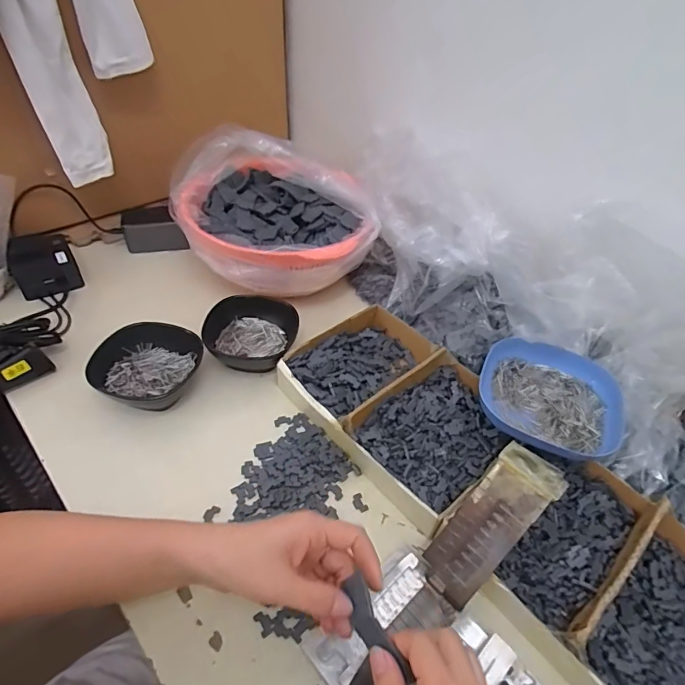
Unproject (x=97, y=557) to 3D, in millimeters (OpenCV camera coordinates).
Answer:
(-166, 146, 301)

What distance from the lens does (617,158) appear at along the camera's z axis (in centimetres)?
58.9

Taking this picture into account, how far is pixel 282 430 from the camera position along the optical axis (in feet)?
1.576

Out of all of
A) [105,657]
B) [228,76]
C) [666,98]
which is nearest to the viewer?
[105,657]

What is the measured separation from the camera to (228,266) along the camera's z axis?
56.7 centimetres

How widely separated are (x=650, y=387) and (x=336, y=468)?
0.355 meters

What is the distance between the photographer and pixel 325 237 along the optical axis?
57.6 centimetres

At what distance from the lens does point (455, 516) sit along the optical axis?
0.374 meters

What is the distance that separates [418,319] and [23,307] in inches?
20.48

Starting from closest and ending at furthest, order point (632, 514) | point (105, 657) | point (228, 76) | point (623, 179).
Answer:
point (632, 514) < point (105, 657) < point (623, 179) < point (228, 76)

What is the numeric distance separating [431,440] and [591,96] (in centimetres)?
48.9

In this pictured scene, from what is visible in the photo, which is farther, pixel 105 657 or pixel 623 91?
pixel 623 91

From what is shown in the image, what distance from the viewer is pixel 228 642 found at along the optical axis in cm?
34.1

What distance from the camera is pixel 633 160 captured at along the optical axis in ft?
1.908

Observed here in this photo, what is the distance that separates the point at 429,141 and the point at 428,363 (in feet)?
1.162

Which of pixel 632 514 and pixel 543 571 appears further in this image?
pixel 632 514

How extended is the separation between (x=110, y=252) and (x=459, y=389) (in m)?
0.552

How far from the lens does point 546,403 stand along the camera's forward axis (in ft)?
1.526

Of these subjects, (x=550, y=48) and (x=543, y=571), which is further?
(x=550, y=48)

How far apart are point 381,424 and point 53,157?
54.4 cm

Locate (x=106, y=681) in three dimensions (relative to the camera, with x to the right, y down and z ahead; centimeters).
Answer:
(-23.7, 34.2, 44.5)

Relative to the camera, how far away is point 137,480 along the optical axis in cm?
43.7

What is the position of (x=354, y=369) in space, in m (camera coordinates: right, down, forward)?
(0.014, 0.032, 0.518)
